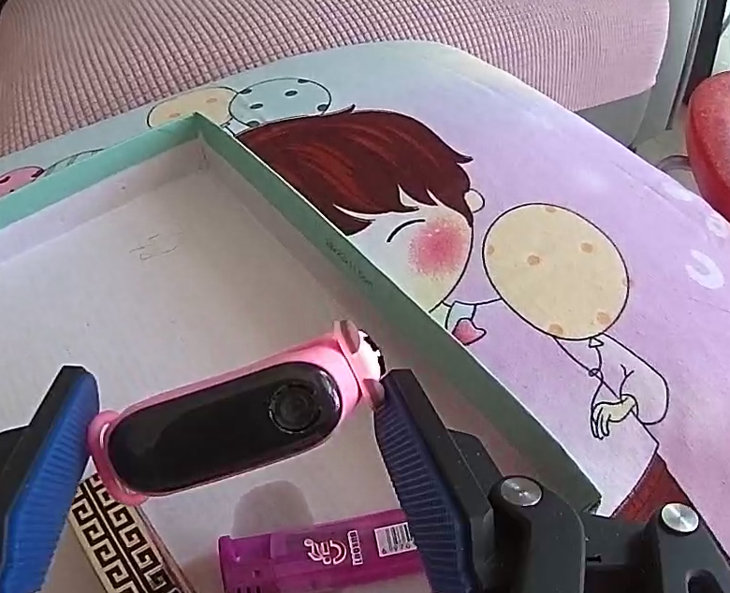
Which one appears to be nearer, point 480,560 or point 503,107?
point 480,560

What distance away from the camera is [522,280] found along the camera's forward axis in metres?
0.214

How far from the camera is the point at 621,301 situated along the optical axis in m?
0.205

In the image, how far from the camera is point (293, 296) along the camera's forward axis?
217 mm

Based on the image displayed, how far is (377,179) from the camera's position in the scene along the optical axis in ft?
0.842

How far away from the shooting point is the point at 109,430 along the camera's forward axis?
0.321 feet

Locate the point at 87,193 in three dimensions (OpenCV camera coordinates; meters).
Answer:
(-0.125, -0.046, 0.236)

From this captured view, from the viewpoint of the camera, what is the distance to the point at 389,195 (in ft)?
0.817

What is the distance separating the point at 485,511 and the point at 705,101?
0.362m

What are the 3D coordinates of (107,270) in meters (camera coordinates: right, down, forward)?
(-0.107, -0.009, 0.223)

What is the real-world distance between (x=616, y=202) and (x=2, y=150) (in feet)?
1.335

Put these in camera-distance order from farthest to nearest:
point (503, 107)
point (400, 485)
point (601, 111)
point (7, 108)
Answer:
point (601, 111), point (7, 108), point (503, 107), point (400, 485)

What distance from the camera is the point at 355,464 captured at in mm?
173

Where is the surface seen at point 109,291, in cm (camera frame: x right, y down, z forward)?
(-10.2, -0.1, 21.6)

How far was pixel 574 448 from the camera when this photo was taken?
172 mm

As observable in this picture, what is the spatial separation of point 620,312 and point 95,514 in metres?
0.187

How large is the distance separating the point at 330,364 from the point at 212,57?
1.182 ft

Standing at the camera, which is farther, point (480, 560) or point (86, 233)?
point (86, 233)

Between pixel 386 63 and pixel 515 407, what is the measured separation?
10.30 inches

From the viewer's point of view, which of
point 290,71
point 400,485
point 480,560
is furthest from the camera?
point 290,71

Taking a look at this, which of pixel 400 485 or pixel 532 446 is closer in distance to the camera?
pixel 400 485

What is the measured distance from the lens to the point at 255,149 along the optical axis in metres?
0.275

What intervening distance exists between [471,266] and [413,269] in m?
0.023
